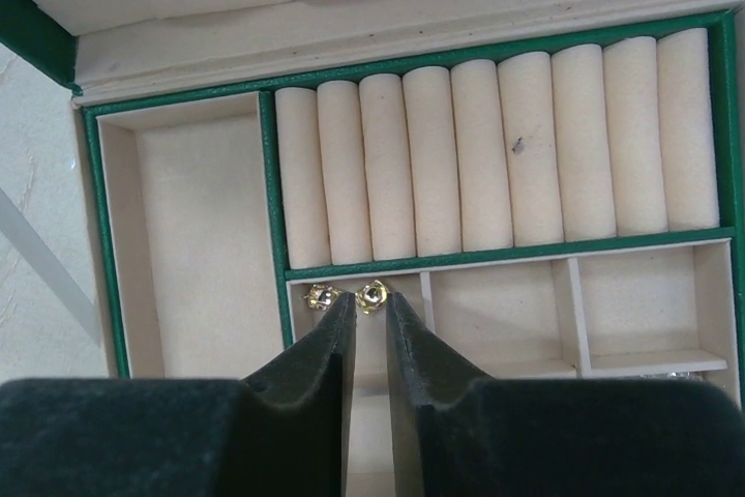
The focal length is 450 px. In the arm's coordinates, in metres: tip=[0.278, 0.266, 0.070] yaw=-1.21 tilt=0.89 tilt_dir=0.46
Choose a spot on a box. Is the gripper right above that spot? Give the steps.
Box: pixel (173, 80)
Spot straight below the gripper: (375, 297)
Offset right in the image ≈ -0.068 m
Offset up in the image ≈ 0.075 m
Image right, in the arm's axes = (cos(yaw), sin(yaw)) = (cos(-1.21), sin(-1.21)) = (0.353, -0.936)
Image up, in the arm's axes = (-sin(yaw), cos(yaw)) = (0.936, 0.353)
Move = offset right × image right + offset up × image up = -0.068 × (0.353, -0.936) + 0.075 × (0.936, 0.353) = (0.046, 0.090) m
New position = tip + move = (0.278, 0.266) + (0.046, 0.090) = (0.324, 0.356) m
Distance to move = √(0.046² + 0.090²) = 0.101 m
Lined up (within 0.02 m)? 0.101 ≥ 0.02, so no
